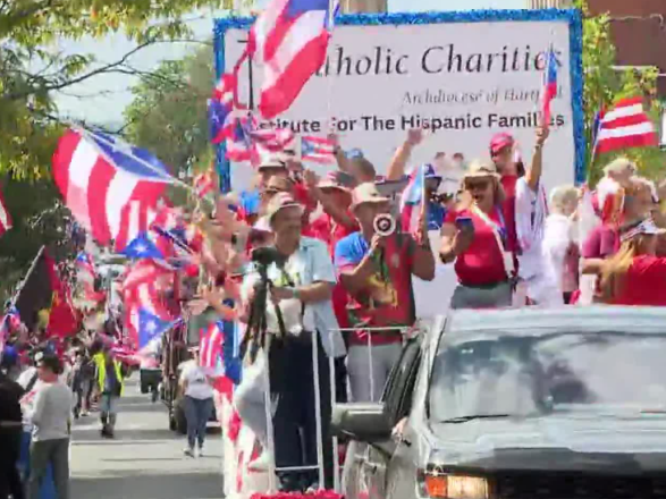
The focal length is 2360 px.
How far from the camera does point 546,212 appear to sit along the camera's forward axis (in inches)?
650

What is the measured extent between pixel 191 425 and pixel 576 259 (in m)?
20.2

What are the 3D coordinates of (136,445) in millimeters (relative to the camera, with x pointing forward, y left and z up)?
(38935, 3245, -3236)

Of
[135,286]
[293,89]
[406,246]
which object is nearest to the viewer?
[406,246]

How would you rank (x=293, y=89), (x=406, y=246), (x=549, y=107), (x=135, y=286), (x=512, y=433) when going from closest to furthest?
(x=512, y=433) → (x=406, y=246) → (x=293, y=89) → (x=549, y=107) → (x=135, y=286)

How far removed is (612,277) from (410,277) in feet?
6.03

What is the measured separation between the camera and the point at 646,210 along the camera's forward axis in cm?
1193

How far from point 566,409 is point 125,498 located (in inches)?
680

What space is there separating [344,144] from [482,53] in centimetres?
144

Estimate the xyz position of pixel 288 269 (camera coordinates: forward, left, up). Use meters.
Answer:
(12.52, 0.24, -0.11)

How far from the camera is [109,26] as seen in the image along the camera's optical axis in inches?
1155

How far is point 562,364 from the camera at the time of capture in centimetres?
896

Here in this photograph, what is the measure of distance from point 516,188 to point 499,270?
1.56 meters

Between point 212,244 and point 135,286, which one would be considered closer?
point 212,244

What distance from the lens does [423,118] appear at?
18.7 m

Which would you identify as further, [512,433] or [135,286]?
[135,286]

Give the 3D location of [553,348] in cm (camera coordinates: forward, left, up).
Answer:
(900, -84, -38)

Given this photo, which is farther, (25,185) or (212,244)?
(25,185)

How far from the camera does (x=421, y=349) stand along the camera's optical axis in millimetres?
9416

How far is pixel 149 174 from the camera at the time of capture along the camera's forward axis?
623 inches

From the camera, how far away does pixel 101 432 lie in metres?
42.7

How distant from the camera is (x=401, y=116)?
1870cm

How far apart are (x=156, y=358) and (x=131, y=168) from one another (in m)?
39.1
